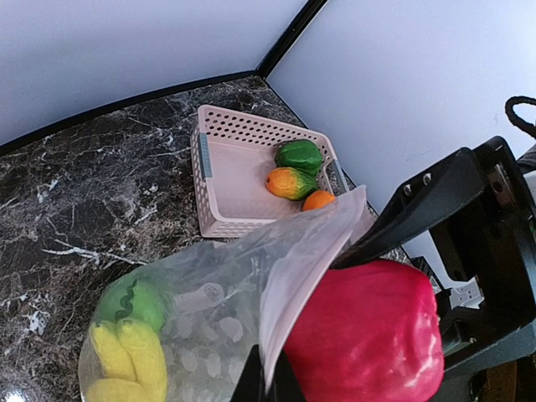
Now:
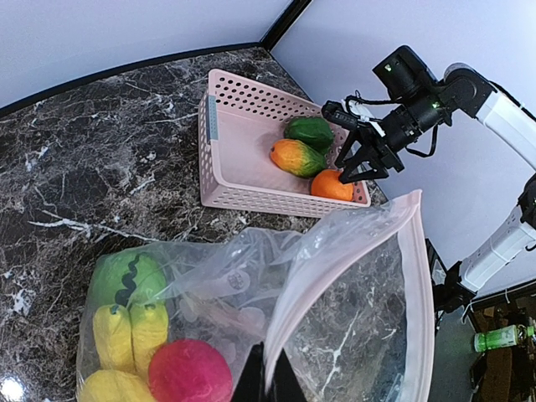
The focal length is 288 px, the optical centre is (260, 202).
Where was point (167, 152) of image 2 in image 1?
[168, 184]
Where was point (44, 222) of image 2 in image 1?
[56, 250]
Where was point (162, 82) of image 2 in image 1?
[163, 116]
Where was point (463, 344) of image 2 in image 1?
hidden
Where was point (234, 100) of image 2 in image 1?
[230, 133]
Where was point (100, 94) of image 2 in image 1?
[105, 128]
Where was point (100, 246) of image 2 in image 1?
[108, 272]
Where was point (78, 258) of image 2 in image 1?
[88, 283]
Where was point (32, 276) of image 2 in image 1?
[46, 299]
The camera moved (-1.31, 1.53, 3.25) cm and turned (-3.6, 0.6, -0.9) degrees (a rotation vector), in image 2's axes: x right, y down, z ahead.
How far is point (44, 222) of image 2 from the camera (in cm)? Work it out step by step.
In image 1: (56, 250)
Lens distortion: too large to triangulate
Depth by eye ≈ 27.3 cm
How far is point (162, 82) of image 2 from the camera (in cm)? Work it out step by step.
In image 1: (163, 116)
Lens distortion: too large to triangulate
Depth by eye ≈ 45.5 cm
